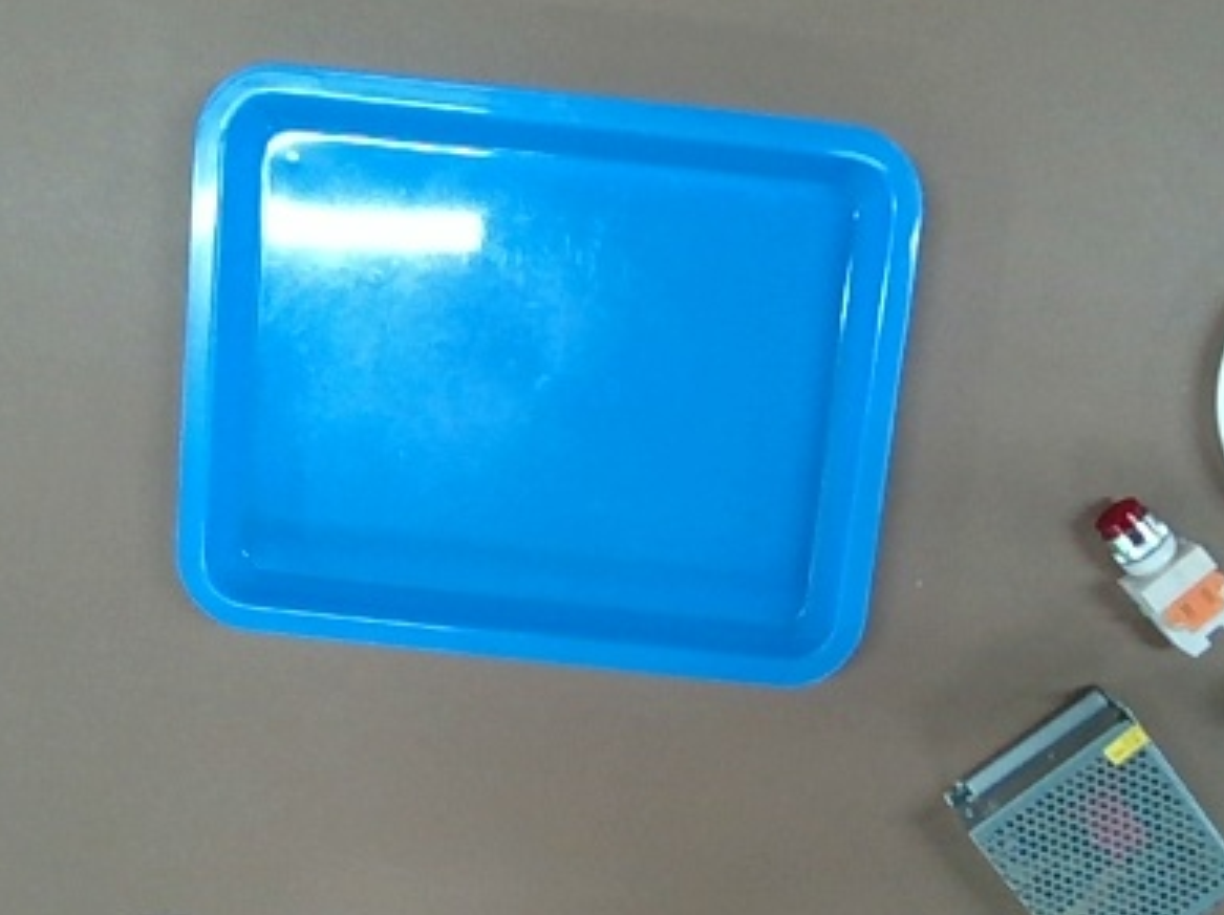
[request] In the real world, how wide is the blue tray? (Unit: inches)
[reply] roughly 13.2 in
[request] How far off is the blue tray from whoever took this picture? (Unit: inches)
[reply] It's about 23.5 in away.
